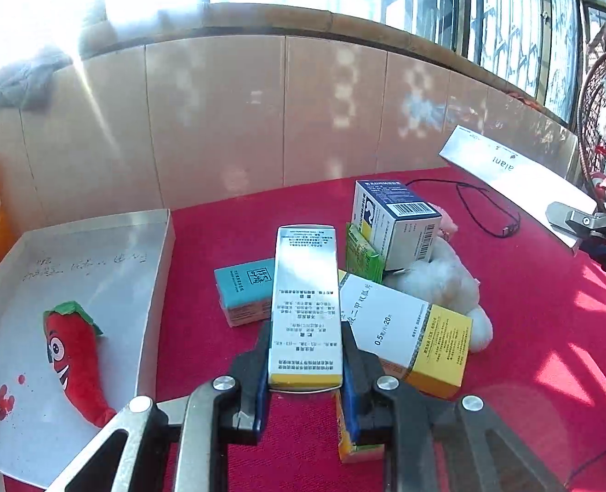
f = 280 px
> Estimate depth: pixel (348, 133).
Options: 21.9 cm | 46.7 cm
46.7 cm
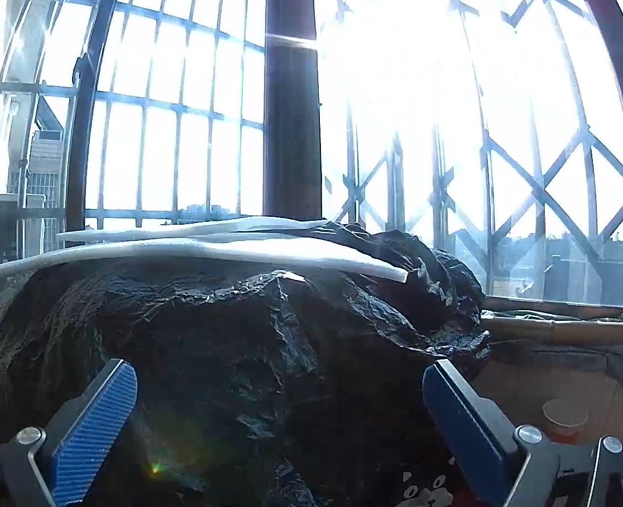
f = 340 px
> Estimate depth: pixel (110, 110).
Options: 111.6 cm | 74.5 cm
74.5 cm
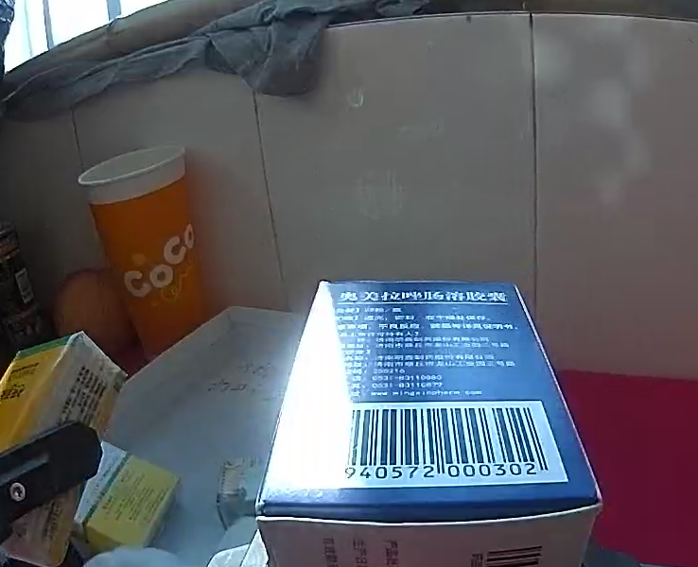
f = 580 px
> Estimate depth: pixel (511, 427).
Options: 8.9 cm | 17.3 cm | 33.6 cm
8.9 cm
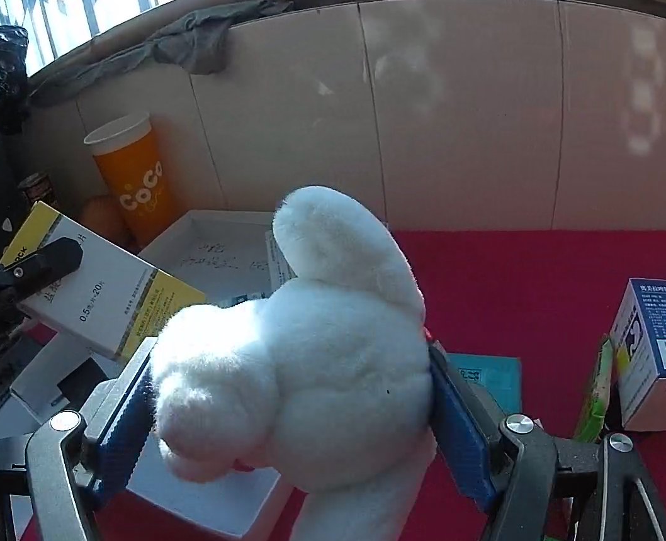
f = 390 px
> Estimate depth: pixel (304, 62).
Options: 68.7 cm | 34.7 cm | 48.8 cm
34.7 cm
